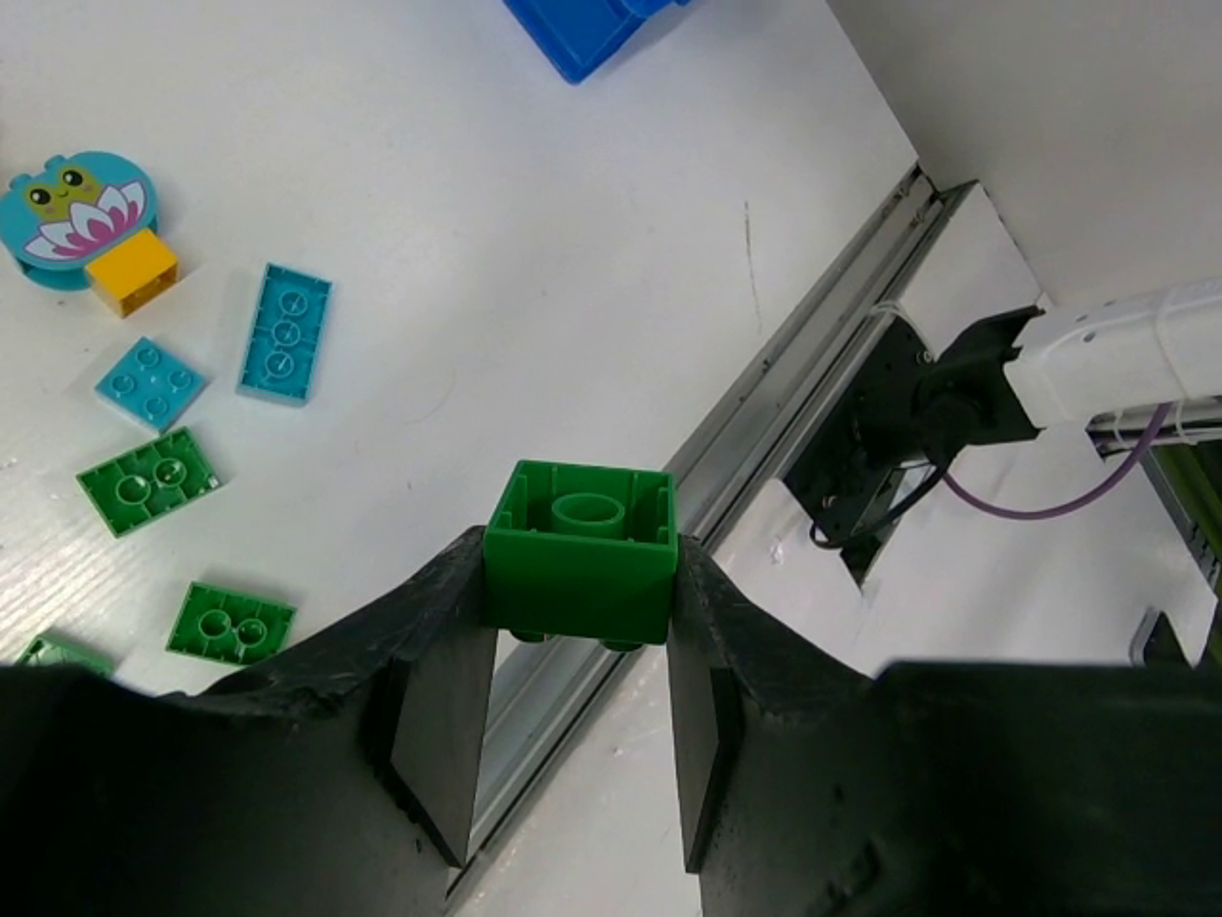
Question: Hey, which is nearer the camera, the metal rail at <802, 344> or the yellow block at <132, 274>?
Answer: yellow block

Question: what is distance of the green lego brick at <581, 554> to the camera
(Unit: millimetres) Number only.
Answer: 133

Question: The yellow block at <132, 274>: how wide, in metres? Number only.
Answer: 0.036

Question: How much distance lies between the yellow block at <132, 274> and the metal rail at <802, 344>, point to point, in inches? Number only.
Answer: 17.9

